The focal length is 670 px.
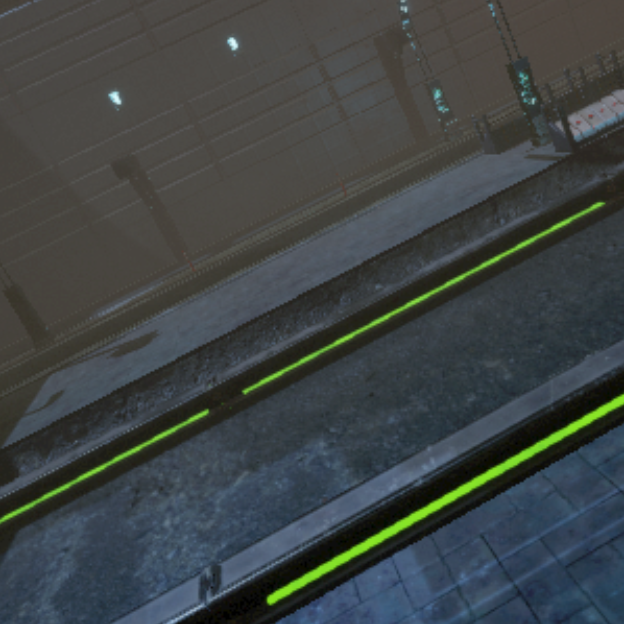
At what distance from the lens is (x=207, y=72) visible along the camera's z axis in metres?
28.3

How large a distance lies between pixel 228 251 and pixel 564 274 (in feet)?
51.8

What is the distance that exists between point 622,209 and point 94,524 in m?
12.7

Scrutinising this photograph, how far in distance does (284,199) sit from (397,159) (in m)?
5.57

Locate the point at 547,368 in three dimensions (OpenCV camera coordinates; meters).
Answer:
(3.69, 0.84, 10.26)

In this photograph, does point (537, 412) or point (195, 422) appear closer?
point (537, 412)

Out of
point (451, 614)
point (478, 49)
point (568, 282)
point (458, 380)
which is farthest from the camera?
point (478, 49)

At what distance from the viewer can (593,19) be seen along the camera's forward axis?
30.0 meters

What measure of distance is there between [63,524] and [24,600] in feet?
6.51

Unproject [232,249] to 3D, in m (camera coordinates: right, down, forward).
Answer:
(-3.03, -2.56, 26.29)

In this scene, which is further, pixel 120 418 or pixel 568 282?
pixel 120 418

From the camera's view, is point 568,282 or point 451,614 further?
point 568,282

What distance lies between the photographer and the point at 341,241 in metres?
19.2

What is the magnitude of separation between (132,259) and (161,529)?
20.1 m

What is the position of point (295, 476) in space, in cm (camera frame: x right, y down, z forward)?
(-23, 260, 1104)

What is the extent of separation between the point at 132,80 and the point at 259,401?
750 inches

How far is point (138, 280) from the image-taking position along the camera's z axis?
29.9m

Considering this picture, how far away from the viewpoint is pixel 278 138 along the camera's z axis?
29.3 meters

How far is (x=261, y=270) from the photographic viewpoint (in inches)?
808

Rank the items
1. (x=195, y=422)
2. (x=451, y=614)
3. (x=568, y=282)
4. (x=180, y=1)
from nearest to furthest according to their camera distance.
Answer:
(x=451, y=614) → (x=568, y=282) → (x=195, y=422) → (x=180, y=1)

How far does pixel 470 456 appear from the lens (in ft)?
26.4

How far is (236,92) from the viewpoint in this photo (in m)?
28.5

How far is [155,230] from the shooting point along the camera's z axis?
97.8 feet
